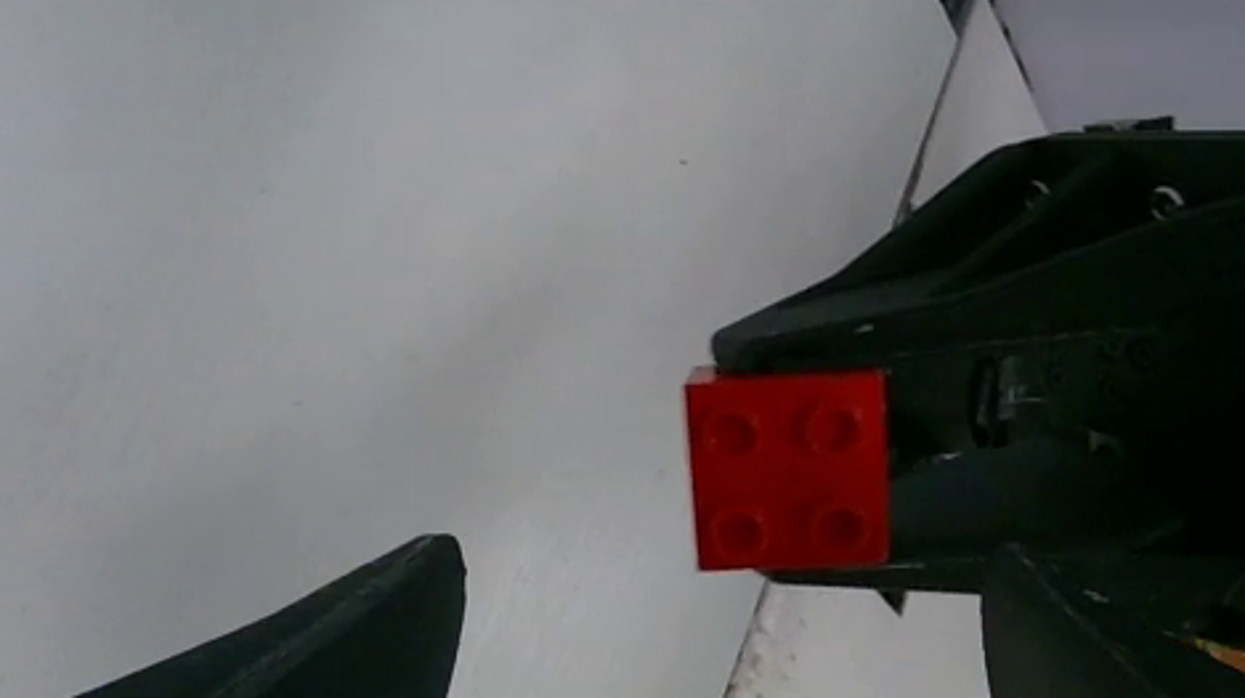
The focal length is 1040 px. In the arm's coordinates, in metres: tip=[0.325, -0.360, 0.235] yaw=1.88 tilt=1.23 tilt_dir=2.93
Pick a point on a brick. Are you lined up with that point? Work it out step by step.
Brick: at (787, 471)
Where the gripper would land if it went straight down: (100, 541)
Error right in the image ≈ 0.017 m
Error up in the image ≈ 0.014 m
Image right, in the arm's axes = (cos(yaw), sin(yaw)) = (cos(1.88), sin(1.88)) = (-0.304, 0.953)
Image up, in the arm's axes = (-sin(yaw), cos(yaw)) = (-0.953, -0.304)
Move = error right × image right + error up × image up = 0.017 × (-0.304, 0.953) + 0.014 × (-0.953, -0.304) = (-0.019, 0.012) m
Target = tip + move = (0.325, -0.360) + (-0.019, 0.012) = (0.306, -0.348) m
Distance to move = √((-0.019)² + 0.012²) = 0.022 m
Lined up (within 0.02 m)? 0.022 ≥ 0.02, so no
